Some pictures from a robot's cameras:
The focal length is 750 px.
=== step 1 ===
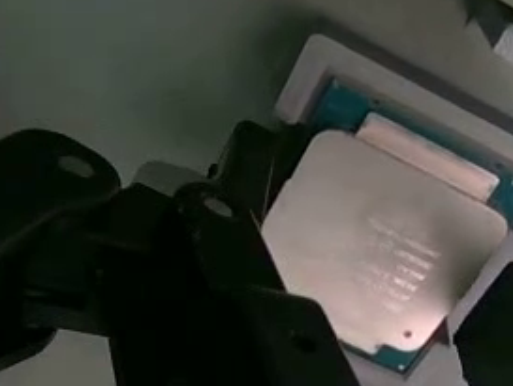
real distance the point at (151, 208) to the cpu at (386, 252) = 5.4 centimetres
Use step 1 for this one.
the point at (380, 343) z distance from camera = 15.7 centimetres
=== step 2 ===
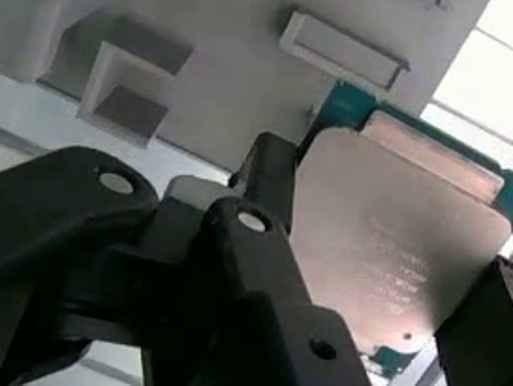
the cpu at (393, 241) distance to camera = 14.2 centimetres
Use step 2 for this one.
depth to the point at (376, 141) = 13.4 centimetres
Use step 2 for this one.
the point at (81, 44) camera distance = 36.5 centimetres
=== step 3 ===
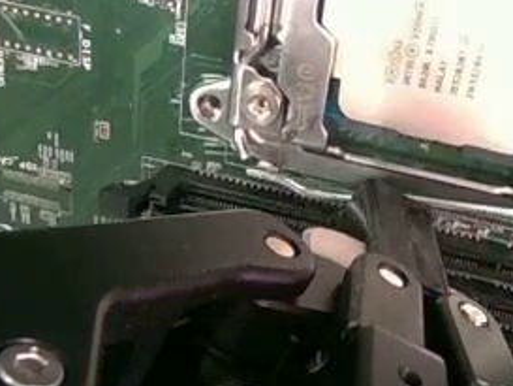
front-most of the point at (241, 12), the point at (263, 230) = the point at (263, 230)
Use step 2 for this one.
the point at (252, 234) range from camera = 10.4 centimetres
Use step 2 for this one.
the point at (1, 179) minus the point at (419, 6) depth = -23.6 centimetres
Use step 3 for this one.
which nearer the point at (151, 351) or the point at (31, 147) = the point at (151, 351)
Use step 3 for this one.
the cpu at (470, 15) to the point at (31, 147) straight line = 10.7 centimetres
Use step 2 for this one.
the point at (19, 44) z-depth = 21.8 centimetres
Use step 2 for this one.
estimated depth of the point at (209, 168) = 38.7 centimetres
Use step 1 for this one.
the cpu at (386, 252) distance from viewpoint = 14.6 centimetres
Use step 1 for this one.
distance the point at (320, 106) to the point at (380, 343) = 5.4 centimetres
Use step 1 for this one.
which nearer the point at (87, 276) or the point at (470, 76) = the point at (87, 276)
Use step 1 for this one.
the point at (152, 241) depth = 10.6 centimetres
